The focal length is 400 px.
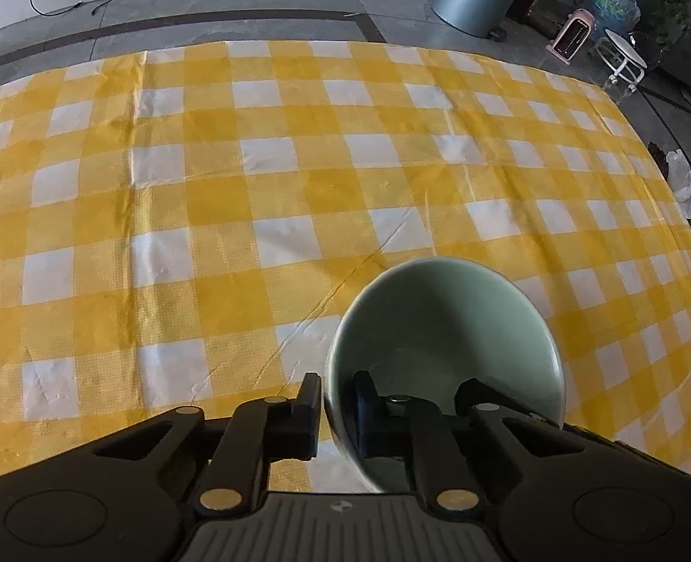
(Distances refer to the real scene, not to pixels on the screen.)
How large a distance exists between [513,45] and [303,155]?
1.400m

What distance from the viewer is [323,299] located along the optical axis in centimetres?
19.0

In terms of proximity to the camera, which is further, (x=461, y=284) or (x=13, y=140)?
(x=13, y=140)

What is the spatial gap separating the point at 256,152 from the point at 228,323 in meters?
0.100

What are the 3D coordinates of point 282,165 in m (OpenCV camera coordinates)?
(-0.035, -0.064, 0.215)

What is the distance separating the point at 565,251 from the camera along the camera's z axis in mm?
247

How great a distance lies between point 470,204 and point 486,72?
17.2 centimetres

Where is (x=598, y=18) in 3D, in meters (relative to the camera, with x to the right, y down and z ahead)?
(1.238, -1.280, 1.364)

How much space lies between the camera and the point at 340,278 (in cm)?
19.6

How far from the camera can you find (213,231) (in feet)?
0.621

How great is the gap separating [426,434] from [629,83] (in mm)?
2111

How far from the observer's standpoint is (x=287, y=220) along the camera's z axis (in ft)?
0.663

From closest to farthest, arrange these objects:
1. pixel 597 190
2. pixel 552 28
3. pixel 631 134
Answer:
pixel 597 190
pixel 631 134
pixel 552 28

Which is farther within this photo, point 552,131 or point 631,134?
point 631,134

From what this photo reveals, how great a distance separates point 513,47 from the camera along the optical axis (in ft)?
3.895

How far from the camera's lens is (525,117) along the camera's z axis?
0.991ft

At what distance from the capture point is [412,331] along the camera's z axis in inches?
6.68

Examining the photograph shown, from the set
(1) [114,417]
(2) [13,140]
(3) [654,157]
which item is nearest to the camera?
(1) [114,417]

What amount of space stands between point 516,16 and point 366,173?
1.626 meters

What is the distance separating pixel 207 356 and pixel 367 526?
12.8 centimetres

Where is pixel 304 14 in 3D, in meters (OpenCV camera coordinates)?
(-0.113, -0.748, 0.956)

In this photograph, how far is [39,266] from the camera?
0.159m

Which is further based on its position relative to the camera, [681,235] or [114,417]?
[681,235]
